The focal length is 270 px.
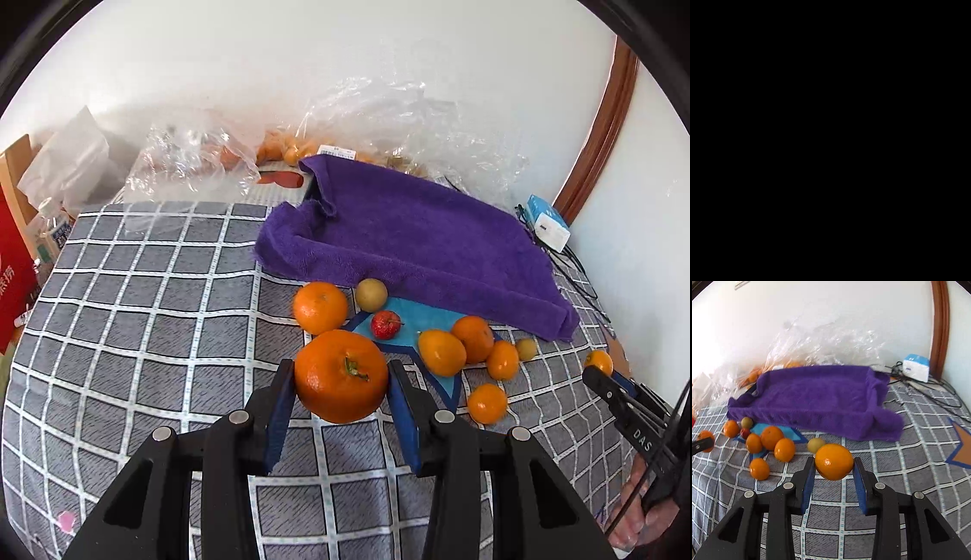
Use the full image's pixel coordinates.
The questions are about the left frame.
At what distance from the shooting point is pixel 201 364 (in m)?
0.156

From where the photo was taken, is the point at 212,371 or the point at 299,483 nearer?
the point at 299,483

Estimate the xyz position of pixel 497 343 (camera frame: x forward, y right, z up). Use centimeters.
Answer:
(20.2, 13.7, -3.9)

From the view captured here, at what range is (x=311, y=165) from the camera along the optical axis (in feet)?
0.970

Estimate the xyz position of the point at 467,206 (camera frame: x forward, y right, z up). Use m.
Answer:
(0.357, 0.194, 0.142)

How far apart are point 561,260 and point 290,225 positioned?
1.766ft

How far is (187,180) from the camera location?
24.9 centimetres

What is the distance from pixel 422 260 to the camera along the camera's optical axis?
0.272 metres

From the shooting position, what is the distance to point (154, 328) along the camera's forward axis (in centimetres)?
16.2

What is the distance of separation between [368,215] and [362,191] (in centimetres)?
5.6

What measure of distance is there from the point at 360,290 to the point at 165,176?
0.265 metres

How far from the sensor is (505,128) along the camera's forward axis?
39.1 centimetres

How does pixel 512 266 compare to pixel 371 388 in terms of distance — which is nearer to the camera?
pixel 371 388

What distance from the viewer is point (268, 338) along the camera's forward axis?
7.14 inches

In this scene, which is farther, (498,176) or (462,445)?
(498,176)

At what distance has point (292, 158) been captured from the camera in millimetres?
358

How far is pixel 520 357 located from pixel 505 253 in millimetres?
183
